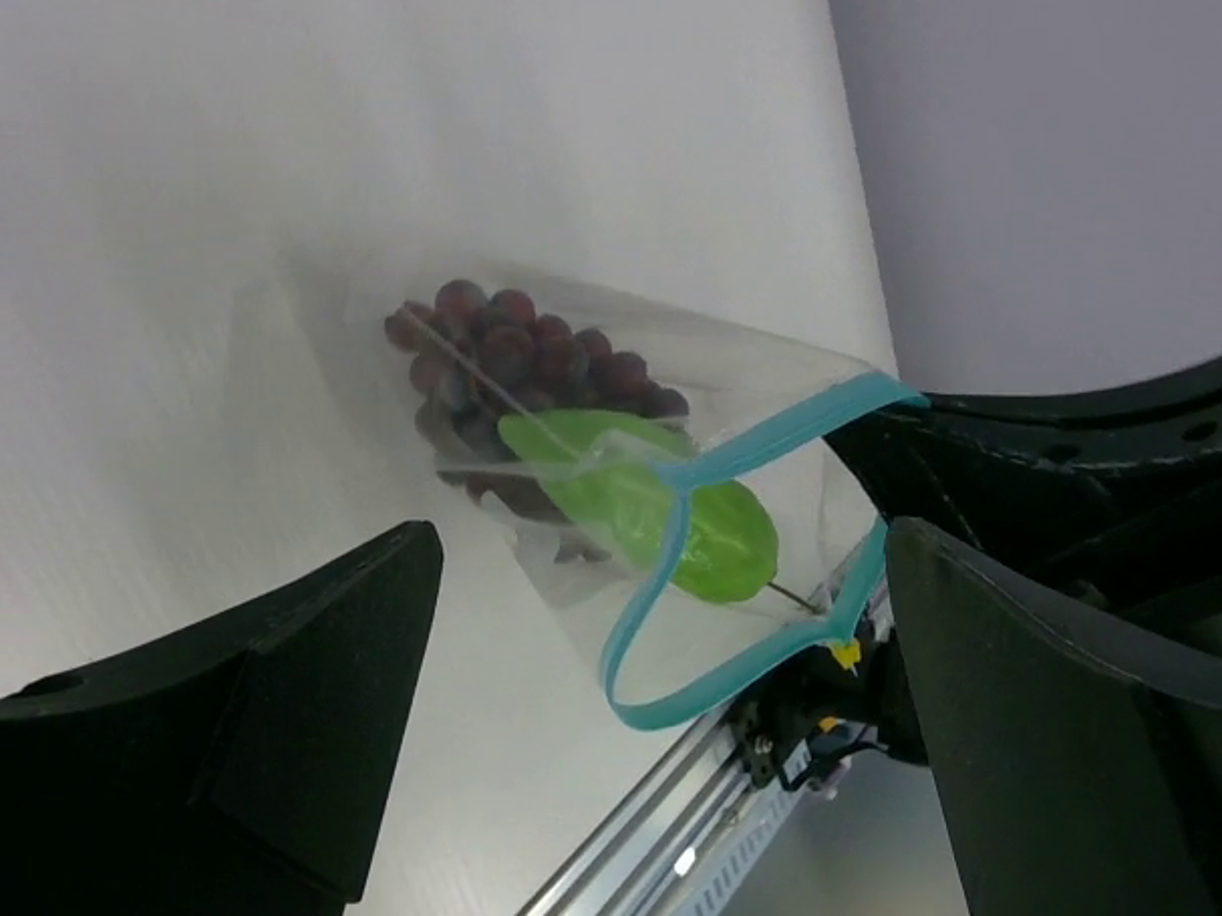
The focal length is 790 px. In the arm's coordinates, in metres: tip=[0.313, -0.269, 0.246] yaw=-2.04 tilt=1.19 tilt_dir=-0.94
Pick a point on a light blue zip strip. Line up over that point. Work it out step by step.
Light blue zip strip: at (848, 401)
Where the gripper would land: (219, 528)
Gap right in the image ≈ 0.107 m
Gap up in the image ≈ 0.040 m
Image right, in the arm's axes = (cos(yaw), sin(yaw)) = (cos(-2.04), sin(-2.04)) = (-0.452, -0.892)
Image up, in the arm's axes = (-sin(yaw), cos(yaw)) = (0.892, -0.452)
Move = gap right × image right + gap up × image up = 0.107 × (-0.452, -0.892) + 0.040 × (0.892, -0.452) = (-0.013, -0.114) m
Target = tip + move = (0.313, -0.269) + (-0.013, -0.114) = (0.300, -0.383) m
Distance to move = √((-0.013)² + (-0.114)²) = 0.115 m
Lined up before moving (within 0.02 m)? 0.115 ≥ 0.02, so no
